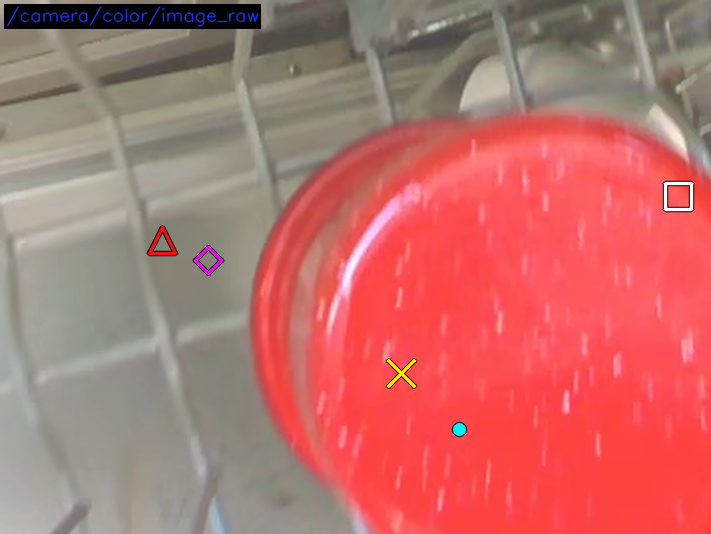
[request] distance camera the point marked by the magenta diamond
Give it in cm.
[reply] 58.5 cm
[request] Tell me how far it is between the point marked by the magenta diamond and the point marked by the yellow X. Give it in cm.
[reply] 40.3 cm
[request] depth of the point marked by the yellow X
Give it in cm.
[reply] 19.0 cm
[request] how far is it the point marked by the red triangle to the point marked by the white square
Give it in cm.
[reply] 41.0 cm
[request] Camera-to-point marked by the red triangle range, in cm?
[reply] 57.8 cm
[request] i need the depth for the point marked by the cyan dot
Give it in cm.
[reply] 19.2 cm
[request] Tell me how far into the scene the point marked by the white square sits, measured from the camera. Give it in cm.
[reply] 19.6 cm
